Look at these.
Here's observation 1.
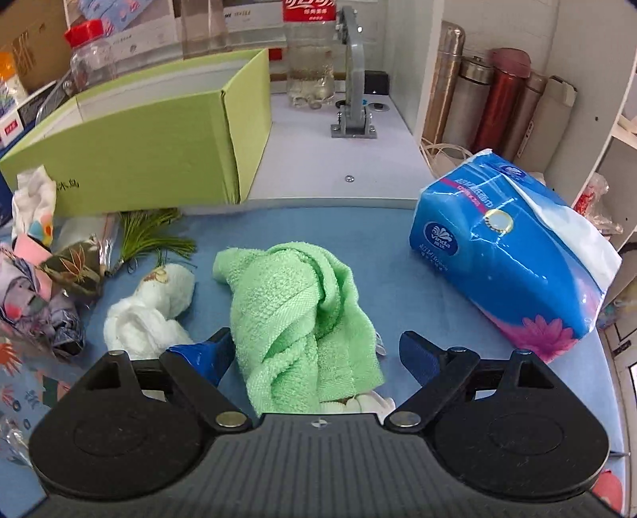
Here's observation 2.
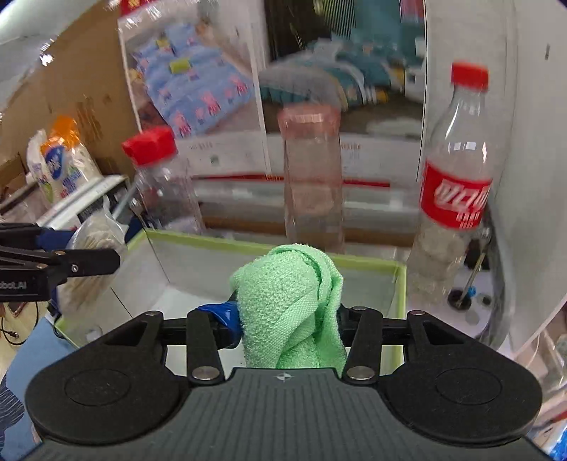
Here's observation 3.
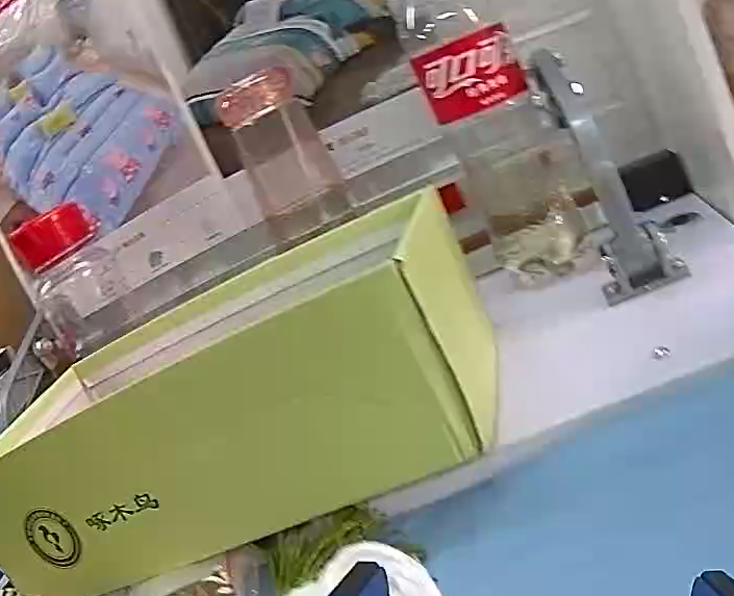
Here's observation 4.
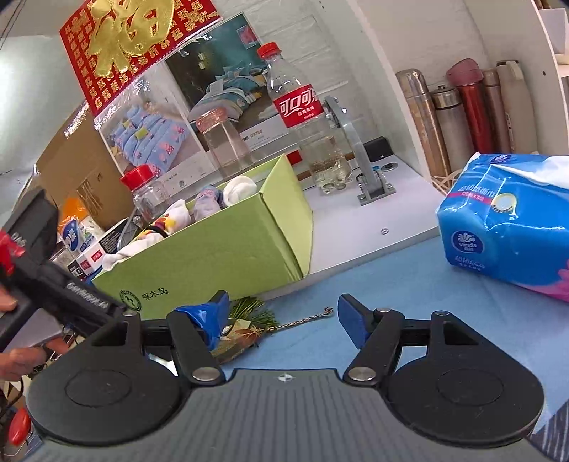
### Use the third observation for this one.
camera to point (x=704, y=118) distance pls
16 inches

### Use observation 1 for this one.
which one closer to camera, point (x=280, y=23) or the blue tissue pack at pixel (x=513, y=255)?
The blue tissue pack at pixel (x=513, y=255)

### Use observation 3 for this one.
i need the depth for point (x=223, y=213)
24 inches

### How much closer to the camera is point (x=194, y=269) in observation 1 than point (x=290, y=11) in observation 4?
7 inches

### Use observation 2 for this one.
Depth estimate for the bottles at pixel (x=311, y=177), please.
9 inches

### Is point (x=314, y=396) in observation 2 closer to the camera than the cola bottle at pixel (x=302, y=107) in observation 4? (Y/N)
Y

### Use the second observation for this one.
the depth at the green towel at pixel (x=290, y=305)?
4 inches

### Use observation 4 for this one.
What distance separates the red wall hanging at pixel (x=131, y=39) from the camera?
15 inches

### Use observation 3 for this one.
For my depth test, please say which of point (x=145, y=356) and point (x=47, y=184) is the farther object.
Point (x=47, y=184)

